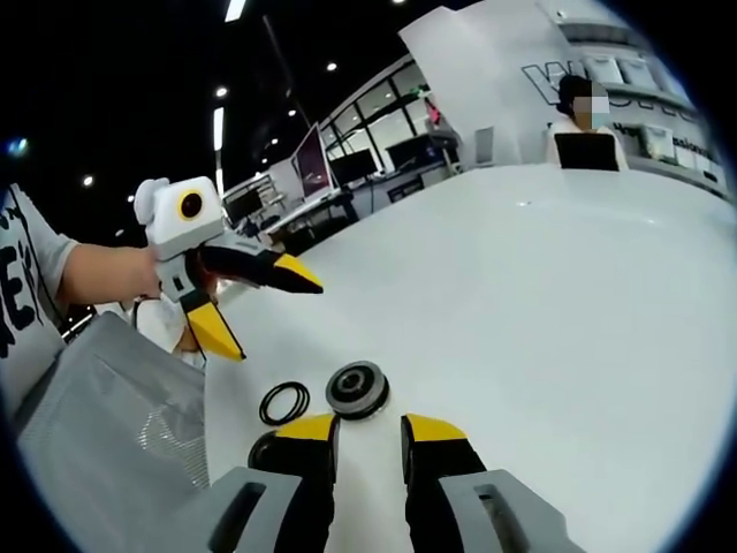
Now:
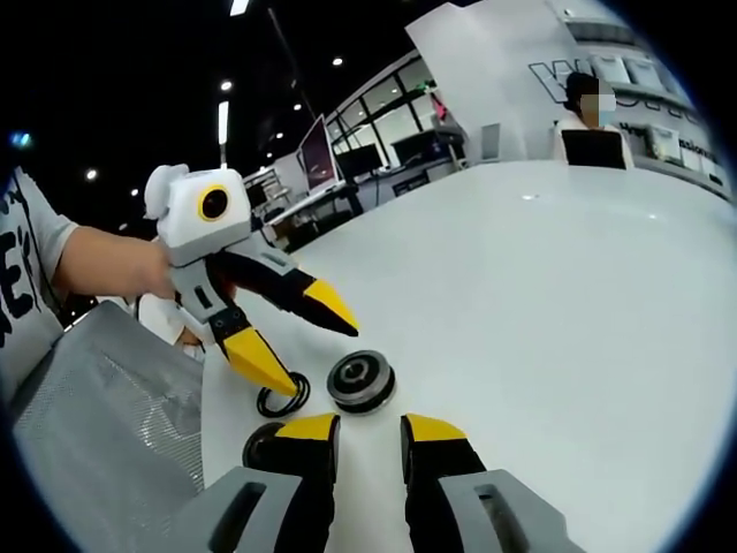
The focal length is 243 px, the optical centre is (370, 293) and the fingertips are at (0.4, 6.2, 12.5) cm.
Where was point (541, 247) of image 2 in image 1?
[534, 254]
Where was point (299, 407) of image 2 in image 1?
[300, 415]
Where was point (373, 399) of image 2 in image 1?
[369, 407]
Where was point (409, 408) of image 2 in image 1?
[408, 410]
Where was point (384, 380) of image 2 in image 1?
[379, 389]
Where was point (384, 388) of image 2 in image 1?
[379, 397]
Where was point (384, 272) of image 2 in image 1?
[379, 281]
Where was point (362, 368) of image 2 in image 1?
[358, 378]
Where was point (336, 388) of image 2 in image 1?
[334, 397]
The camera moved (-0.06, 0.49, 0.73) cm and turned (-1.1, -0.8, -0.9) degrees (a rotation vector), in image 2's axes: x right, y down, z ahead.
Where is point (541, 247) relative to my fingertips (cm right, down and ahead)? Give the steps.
Match in image 1: (534, 254)
Lens distortion: too large to triangulate
Depth by eye ≈ 21.9 cm
Right of the camera ≈ 19.1 cm
Down from the camera ≈ -5.2 cm
From the fingertips = (right, down, depth) - fingertips = (19.1, -5.2, 21.9) - (0.4, 6.2, 12.5) = (18.7, -11.4, 9.4) cm
Between the fingers? no
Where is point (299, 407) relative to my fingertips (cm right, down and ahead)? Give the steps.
Match in image 1: (300, 415)
Lens distortion: too large to triangulate
Depth by eye ≈ 16.1 cm
Right of the camera ≈ -5.2 cm
Down from the camera ≈ 8.4 cm
From the fingertips = (right, down, depth) - fingertips = (-5.2, 8.4, 16.1) - (0.4, 6.2, 12.5) = (-5.6, 2.2, 3.6) cm
Between the fingers? no
